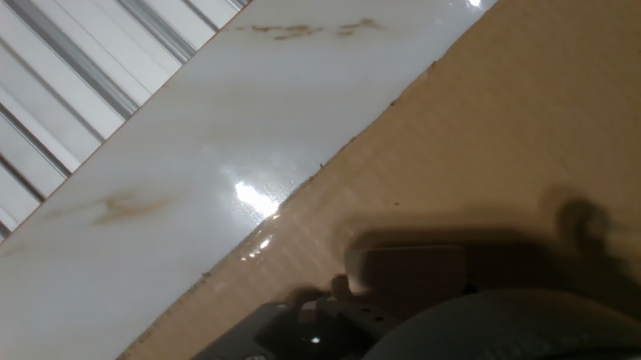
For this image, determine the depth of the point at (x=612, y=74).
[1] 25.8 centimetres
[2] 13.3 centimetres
1
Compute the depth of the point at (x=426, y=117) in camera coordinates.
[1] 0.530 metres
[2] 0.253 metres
2
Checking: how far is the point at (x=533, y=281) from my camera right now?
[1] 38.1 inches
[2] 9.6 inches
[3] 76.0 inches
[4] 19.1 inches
2
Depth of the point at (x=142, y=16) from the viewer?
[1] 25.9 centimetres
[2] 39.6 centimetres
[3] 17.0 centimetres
1
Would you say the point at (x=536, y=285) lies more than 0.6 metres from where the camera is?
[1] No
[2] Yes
1
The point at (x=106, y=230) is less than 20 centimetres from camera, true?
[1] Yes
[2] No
2
